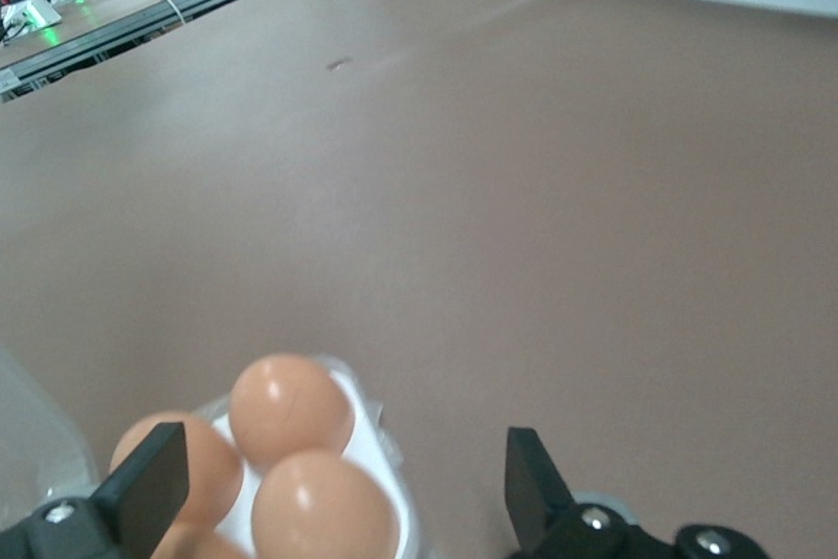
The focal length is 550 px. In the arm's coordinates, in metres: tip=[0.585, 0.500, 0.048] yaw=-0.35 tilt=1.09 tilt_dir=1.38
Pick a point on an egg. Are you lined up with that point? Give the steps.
Egg: pixel (325, 529)
Going straight down, the gripper lands at: (356, 463)
Error right in the image ≈ -0.007 m
Error up in the image ≈ -0.022 m
Image right, in the arm's axes = (cos(yaw), sin(yaw)) = (cos(-0.35), sin(-0.35)) = (0.939, -0.343)
Image up, in the arm's axes = (-sin(yaw), cos(yaw)) = (0.343, 0.939)
Move = error right · image right + error up · image up = -0.007 · (0.939, -0.343) + (-0.022) · (0.343, 0.939) = (-0.014, -0.018) m
New position = tip + move = (0.585, 0.500) + (-0.014, -0.018) = (0.571, 0.482) m
Distance to move = √((-0.014)² + (-0.018)²) = 0.023 m
Lined up (within 0.02 m)? 0.023 ≥ 0.02, so no
